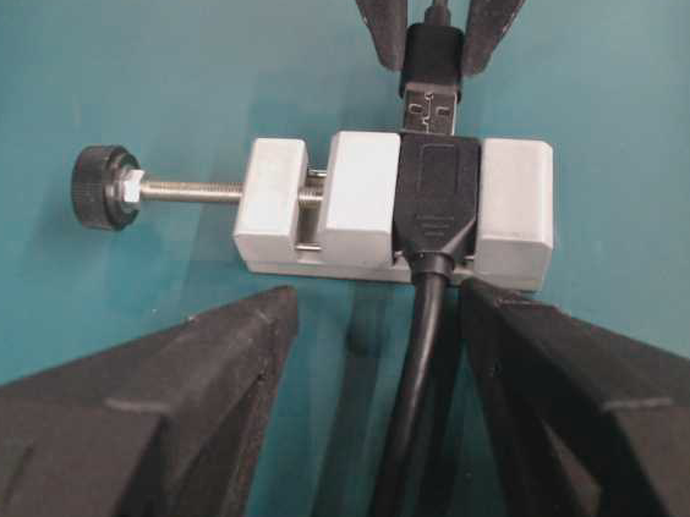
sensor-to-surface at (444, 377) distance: 14.9 centimetres.
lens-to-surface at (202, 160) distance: 18.2 centimetres.
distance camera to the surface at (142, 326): 16.2 centimetres.
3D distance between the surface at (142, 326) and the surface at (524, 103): 10.1 centimetres.
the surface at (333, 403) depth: 15.1 centimetres.
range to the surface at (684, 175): 17.1 centimetres.
